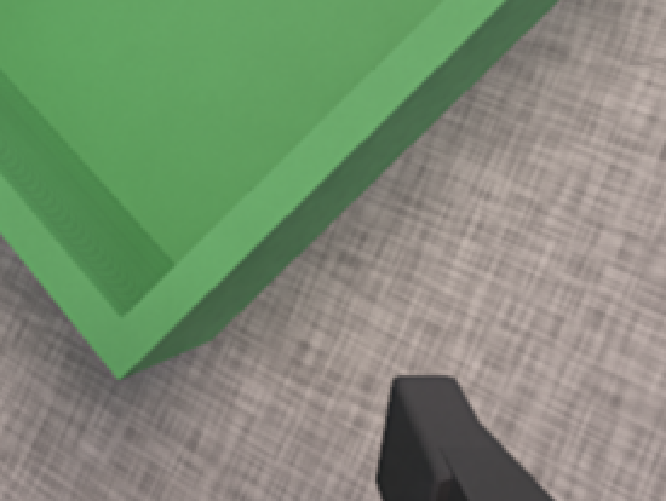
Estimate how far from the lens the spot at [555, 44] is. (in cm) Digits only.
=> 17.3
Could you estimate how far the spot at [270, 30] is from the camera? (in cm) Digits only.
=> 17.2
Guess how far the spot at [318, 262] is from the lens. (in cm) Digits only.
=> 17.3
What distance is the spot at [102, 177] from the camera at? (in cm) Digits only.
=> 17.3
